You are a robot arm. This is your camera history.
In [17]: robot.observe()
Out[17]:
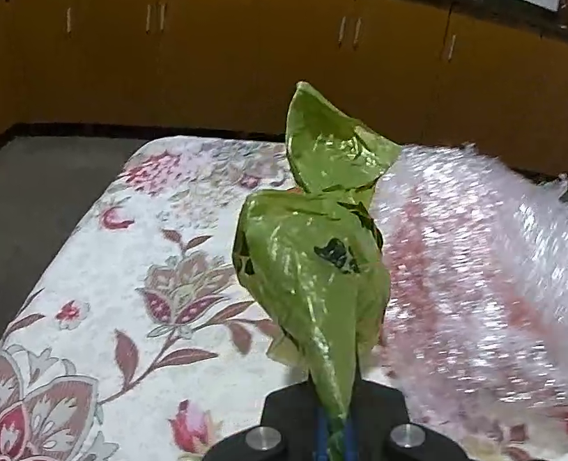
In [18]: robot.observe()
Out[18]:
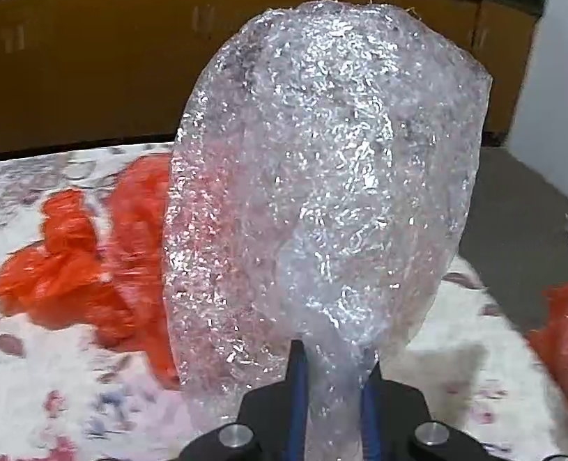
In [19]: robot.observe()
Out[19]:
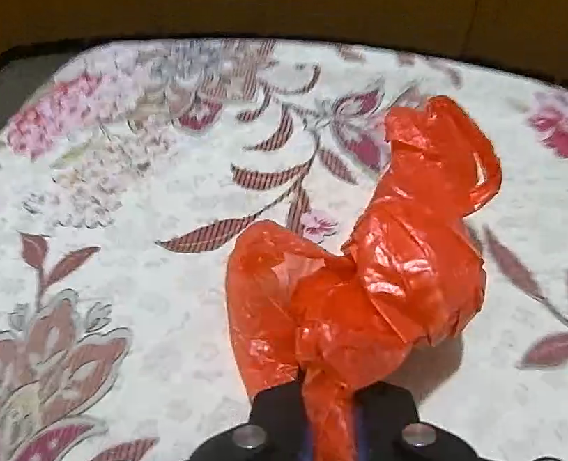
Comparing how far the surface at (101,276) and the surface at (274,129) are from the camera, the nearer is the surface at (101,276).
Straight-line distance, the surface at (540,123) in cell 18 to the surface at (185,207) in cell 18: 214.4 cm.
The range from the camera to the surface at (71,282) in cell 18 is 26.4 cm.
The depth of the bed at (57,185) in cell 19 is 20.3 cm.
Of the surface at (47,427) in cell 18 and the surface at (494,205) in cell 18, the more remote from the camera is the surface at (494,205) in cell 18.
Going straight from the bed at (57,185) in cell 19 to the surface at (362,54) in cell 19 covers 22.5 cm.
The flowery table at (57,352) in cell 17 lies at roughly 24.8 cm from the camera.
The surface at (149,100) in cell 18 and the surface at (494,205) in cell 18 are 142.3 cm apart.
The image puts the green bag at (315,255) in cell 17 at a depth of 11.1 cm.
